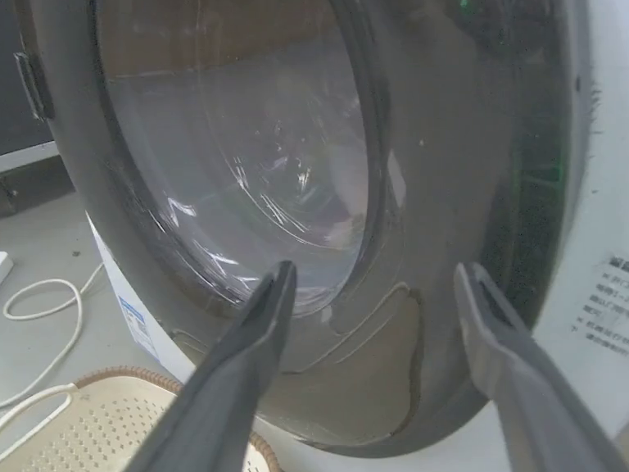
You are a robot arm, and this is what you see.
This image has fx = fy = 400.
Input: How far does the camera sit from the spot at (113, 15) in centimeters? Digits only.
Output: 34.6
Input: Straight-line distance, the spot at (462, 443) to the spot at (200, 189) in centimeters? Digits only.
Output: 32.9
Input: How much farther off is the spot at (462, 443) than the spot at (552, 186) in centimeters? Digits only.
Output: 13.1
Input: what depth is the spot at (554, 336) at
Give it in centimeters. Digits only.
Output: 18.2
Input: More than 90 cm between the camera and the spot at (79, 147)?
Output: no
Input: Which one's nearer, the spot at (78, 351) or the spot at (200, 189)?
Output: spot at (200, 189)
